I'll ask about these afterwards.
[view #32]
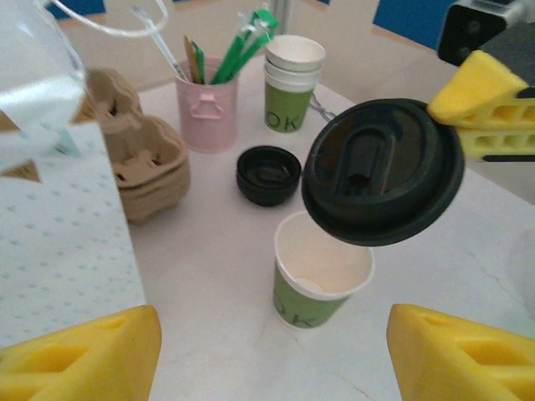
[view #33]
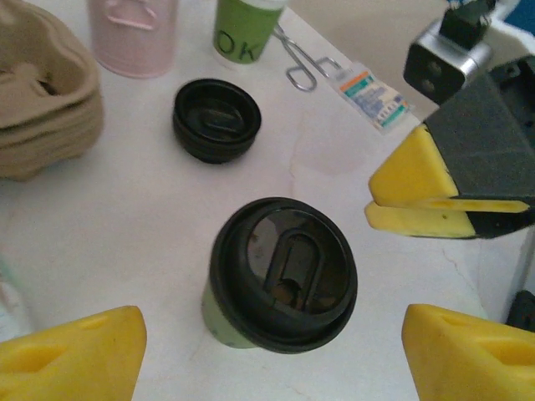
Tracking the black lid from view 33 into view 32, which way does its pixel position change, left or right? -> right
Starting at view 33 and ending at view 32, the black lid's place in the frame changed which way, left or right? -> right
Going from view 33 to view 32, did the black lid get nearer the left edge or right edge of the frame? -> right edge
